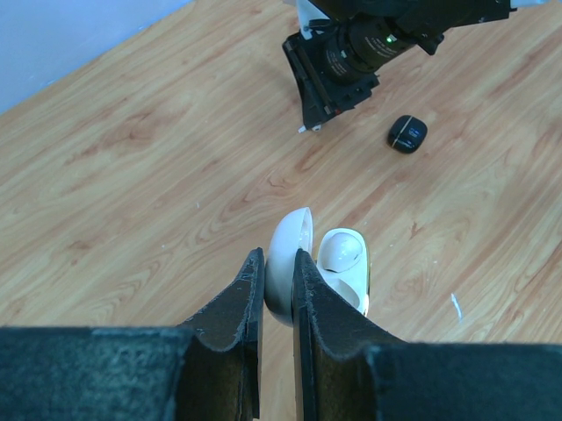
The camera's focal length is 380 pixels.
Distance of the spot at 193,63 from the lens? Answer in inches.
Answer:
22.2 inches
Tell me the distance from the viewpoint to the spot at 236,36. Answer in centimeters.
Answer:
58.7 centimeters
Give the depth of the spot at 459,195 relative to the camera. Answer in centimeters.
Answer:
48.1 centimeters
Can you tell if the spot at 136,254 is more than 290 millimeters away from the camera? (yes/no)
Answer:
yes
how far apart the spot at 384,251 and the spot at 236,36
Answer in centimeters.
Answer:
39.5 centimeters
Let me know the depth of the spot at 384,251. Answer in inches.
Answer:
17.7 inches
